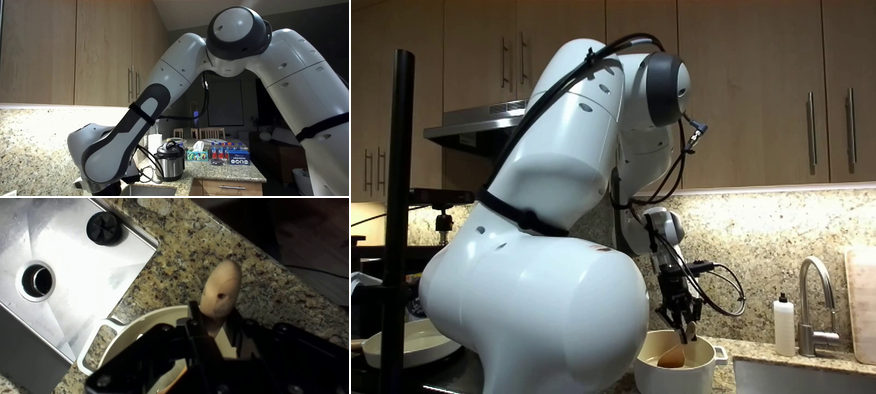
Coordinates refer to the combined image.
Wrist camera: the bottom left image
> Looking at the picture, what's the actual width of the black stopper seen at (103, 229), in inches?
I'd put it at 3.4 in.
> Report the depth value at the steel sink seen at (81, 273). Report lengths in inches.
Its depth is about 21.1 in.
